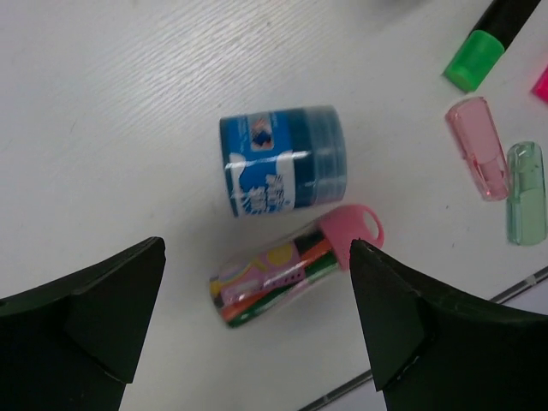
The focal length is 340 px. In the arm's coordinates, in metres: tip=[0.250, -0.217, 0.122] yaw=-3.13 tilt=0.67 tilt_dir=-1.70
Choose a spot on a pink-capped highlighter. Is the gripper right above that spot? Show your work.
Pink-capped highlighter: pixel (471, 122)
Where the gripper would land: (249, 215)
Gap right in the image ≈ 0.166 m
Gap up in the image ≈ 0.057 m
Image right, in the arm's axes = (cos(yaw), sin(yaw)) = (cos(-3.13), sin(-3.13)) = (-1.000, -0.012)
Image up, in the arm's axes = (-sin(yaw), cos(yaw)) = (0.012, -1.000)
Move = gap right * image right + gap up * image up = 0.166 * (-1.000, -0.012) + 0.057 * (0.012, -1.000) = (-0.165, -0.059) m
Goal = tip + move = (0.250, -0.217) + (-0.165, -0.059) = (0.085, -0.276) m
Distance to move = sqrt((-0.165)^2 + (-0.059)^2) = 0.175 m
Lined up (within 0.02 m)? 0.175 >= 0.02, so no
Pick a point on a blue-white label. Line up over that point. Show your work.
Blue-white label: pixel (259, 139)
Where the gripper would land: (249, 215)
Gap right in the image ≈ 0.007 m
Gap up in the image ≈ 0.045 m
Image right, in the arm's axes = (cos(yaw), sin(yaw)) = (cos(-3.13), sin(-3.13)) = (-1.000, -0.012)
Image up, in the arm's axes = (-sin(yaw), cos(yaw)) = (0.012, -1.000)
Move = gap right * image right + gap up * image up = 0.007 * (-1.000, -0.012) + 0.045 * (0.012, -1.000) = (-0.006, -0.045) m
Goal = tip + move = (0.250, -0.217) + (-0.006, -0.045) = (0.244, -0.262) m
Distance to move = sqrt((-0.006)^2 + (-0.045)^2) = 0.045 m
Lined up before moving (within 0.02 m)? 0.045 >= 0.02, so no
